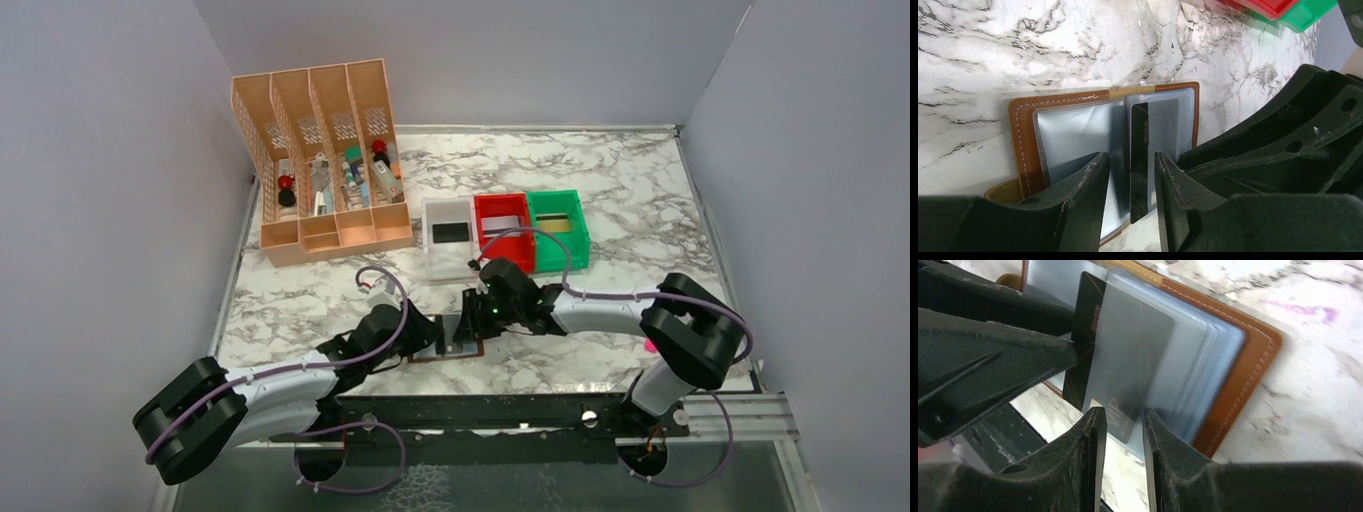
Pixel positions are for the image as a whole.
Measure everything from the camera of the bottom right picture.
Given the surface at (x=1150, y=410) and the surface at (x=1346, y=307), return the one closer to the camera.
the surface at (x=1346, y=307)
Given the grey card located at (x=1126, y=356) and the surface at (x=1068, y=395), return the one closer to the camera.
the grey card located at (x=1126, y=356)
Given the surface at (x=1238, y=470) and the surface at (x=1214, y=456), return the one closer to the camera.
the surface at (x=1238, y=470)
I'd like the distance from the camera to the surface at (x=933, y=280).
5.5 inches
What is the depth value of the surface at (x=1146, y=350)?
5.6 inches
I need the actual distance from the surface at (x=1150, y=410) to the grey card located at (x=1126, y=356), not the on-screen one.
1.3 inches
